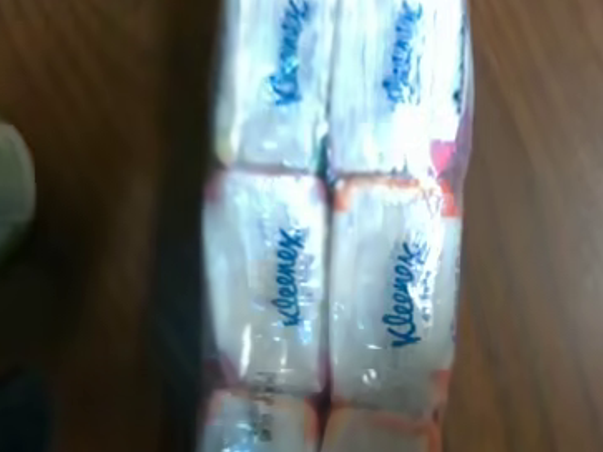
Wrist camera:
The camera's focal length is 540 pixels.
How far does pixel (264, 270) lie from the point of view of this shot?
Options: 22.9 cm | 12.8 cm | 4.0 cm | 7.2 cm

12.8 cm

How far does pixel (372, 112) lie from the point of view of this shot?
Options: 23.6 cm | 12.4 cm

12.4 cm

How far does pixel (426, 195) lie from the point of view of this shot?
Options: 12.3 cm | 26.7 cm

12.3 cm

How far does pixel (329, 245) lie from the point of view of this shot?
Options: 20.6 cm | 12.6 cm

12.6 cm

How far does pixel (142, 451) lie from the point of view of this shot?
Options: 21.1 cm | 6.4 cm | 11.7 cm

21.1 cm

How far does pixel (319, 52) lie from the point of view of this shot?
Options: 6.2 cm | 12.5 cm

12.5 cm

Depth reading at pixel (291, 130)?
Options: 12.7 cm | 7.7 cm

12.7 cm

